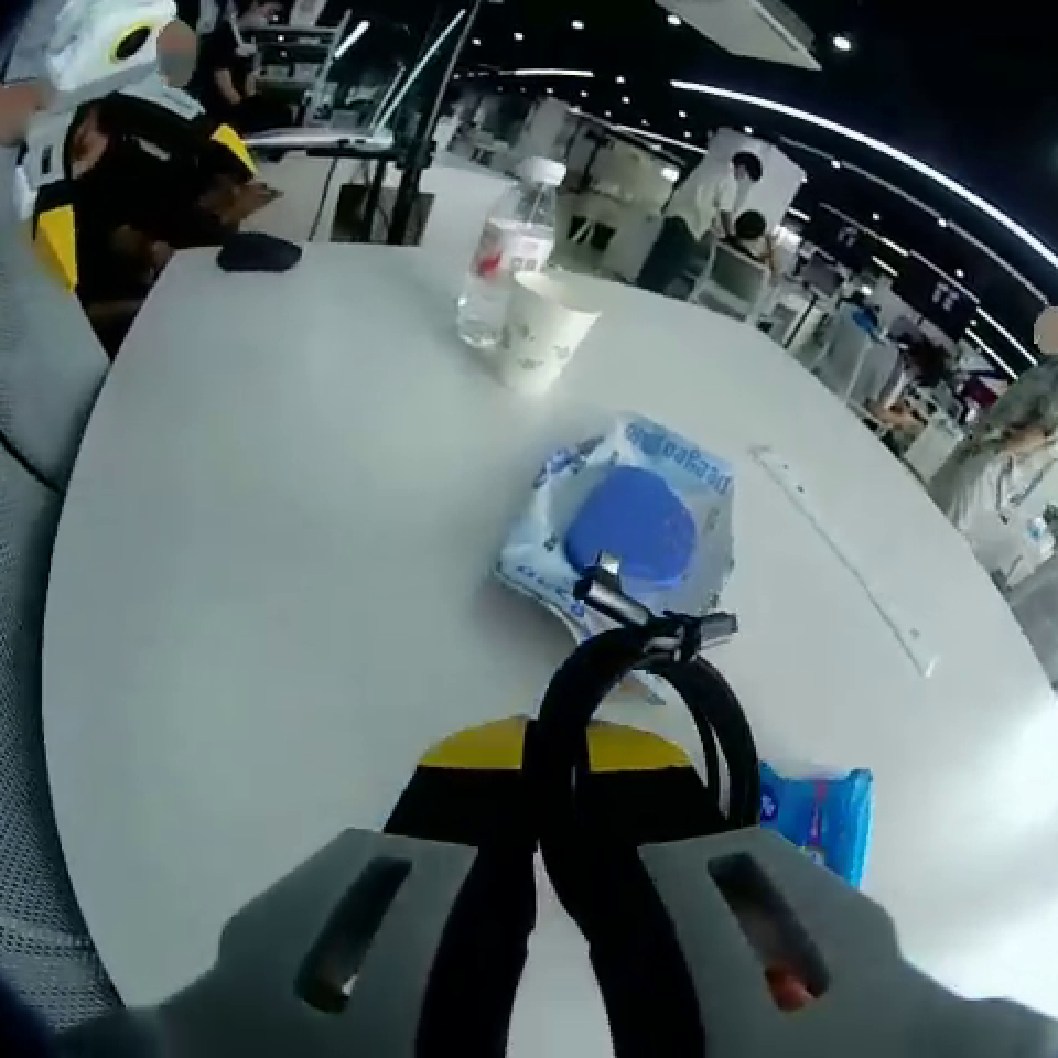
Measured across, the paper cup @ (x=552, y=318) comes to 0.056 meters.
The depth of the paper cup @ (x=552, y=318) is 0.310 meters.
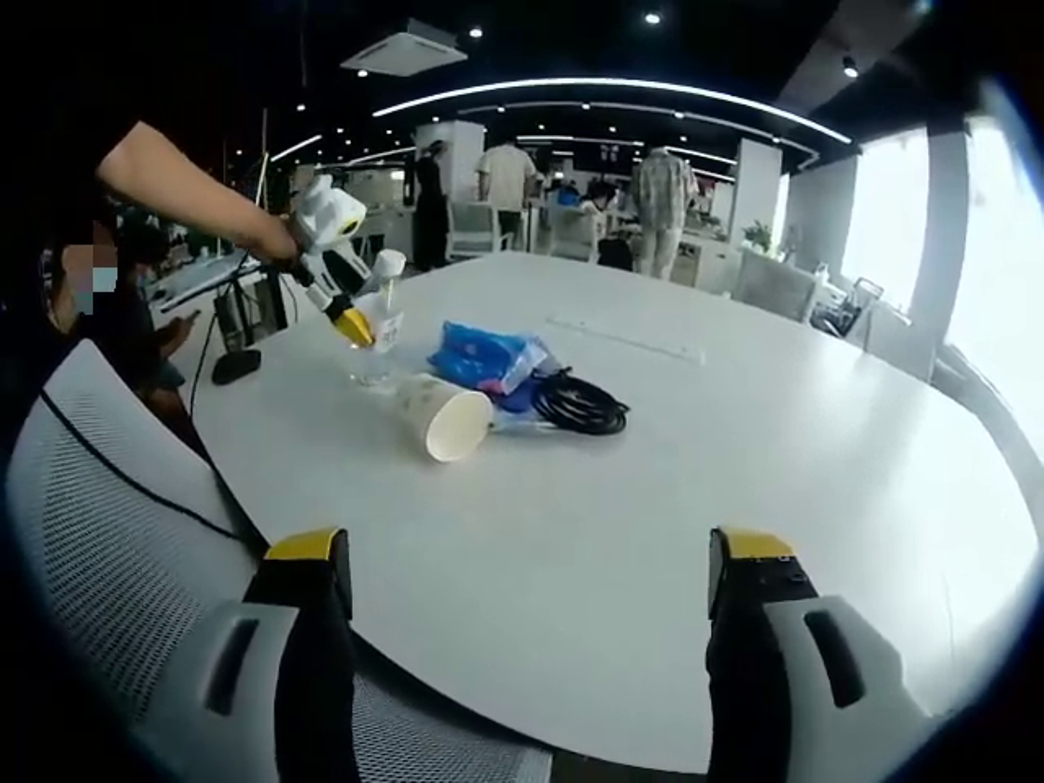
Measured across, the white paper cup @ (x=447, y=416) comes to 0.094 meters.
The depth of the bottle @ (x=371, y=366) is 0.467 meters.
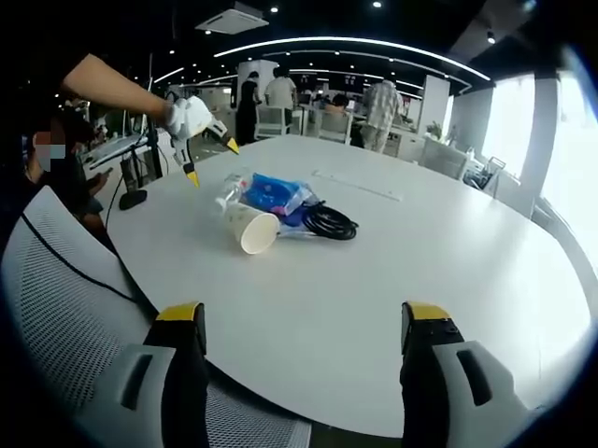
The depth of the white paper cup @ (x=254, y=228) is 0.304 meters.
